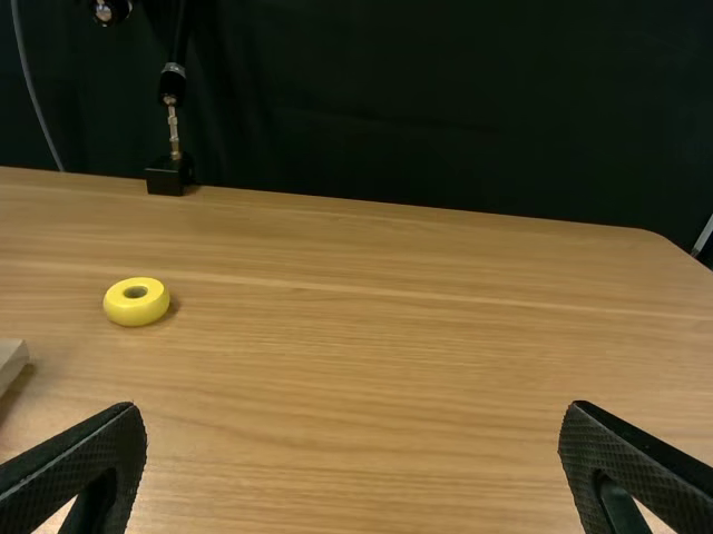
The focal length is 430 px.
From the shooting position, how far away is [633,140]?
67.1 centimetres

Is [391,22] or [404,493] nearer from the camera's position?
[404,493]

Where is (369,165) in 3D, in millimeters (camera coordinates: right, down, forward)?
(32, -169, 703)

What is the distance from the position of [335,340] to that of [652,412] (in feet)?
0.805

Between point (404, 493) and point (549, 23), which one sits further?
point (549, 23)

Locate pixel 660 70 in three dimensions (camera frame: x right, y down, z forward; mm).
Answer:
(451, -289, 620)

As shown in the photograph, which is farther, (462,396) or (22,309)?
(22,309)

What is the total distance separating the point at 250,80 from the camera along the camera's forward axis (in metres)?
0.644

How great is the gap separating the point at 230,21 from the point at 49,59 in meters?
0.274

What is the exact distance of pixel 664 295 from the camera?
0.474 meters

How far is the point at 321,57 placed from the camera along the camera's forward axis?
62.4 cm

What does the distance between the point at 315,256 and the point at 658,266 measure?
42.8 cm

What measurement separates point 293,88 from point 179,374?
1.600 ft

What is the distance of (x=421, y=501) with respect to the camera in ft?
0.797

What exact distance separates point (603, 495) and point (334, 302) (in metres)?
0.326

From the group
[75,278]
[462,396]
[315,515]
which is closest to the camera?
[315,515]

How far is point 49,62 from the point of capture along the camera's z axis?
0.628 metres

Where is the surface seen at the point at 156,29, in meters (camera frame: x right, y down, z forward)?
(-0.271, -0.338, 0.602)

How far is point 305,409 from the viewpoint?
0.290 m

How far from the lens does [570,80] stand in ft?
2.067

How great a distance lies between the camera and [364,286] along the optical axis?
429 millimetres

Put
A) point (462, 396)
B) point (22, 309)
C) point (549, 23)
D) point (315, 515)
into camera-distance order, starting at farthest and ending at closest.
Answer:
point (549, 23) > point (22, 309) > point (462, 396) > point (315, 515)

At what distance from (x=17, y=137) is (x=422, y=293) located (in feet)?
2.293
